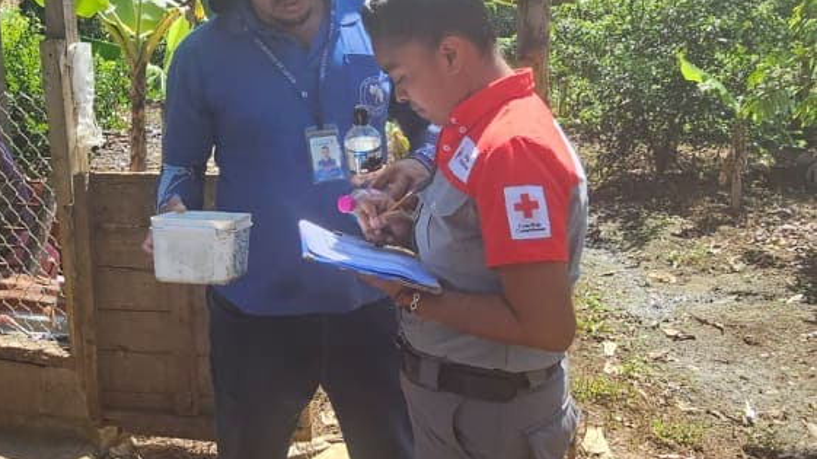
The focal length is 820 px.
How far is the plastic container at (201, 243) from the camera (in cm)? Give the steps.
Opposite edges: (152, 248), (248, 248)
Physical size ≈ 24.4 cm
Size in pixels = 248 - 152 = 96 px
Distance from the camera = focal length * physical size / size in pixels = 820 * 24.4 / 96 = 208.4 cm
